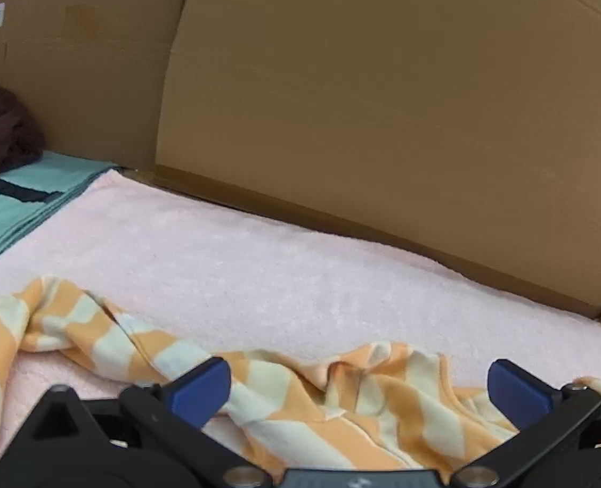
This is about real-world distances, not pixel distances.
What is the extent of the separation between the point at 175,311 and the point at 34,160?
0.36m

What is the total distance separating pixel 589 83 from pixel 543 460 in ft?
1.42

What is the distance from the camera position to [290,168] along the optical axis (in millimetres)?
440

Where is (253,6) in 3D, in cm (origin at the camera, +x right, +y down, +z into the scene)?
(-5.7, -24.3, 35.5)

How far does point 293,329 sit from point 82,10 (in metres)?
0.48

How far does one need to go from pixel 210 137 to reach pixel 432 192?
0.844 feet

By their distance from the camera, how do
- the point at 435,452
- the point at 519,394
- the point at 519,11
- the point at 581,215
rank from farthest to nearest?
the point at 581,215
the point at 519,11
the point at 435,452
the point at 519,394

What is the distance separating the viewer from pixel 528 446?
0.06 m

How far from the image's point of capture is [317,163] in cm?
43.2

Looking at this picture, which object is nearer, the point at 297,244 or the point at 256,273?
the point at 256,273

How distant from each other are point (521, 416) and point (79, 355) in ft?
0.80

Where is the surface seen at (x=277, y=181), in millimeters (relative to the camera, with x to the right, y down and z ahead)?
(-27, -71, 450)

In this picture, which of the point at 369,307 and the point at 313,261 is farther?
the point at 313,261

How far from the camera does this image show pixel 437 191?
423mm

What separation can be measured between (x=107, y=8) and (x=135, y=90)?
0.12 meters

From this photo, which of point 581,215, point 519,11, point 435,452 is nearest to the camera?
point 435,452

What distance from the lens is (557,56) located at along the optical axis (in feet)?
1.05

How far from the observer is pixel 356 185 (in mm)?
438

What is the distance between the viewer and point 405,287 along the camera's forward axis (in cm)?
38.2

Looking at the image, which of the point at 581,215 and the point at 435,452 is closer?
the point at 435,452

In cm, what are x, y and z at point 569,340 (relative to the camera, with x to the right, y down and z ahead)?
(30.6, 11.0, 37.2)

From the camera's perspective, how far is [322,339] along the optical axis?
11.77 inches

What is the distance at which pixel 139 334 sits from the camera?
23.3 cm
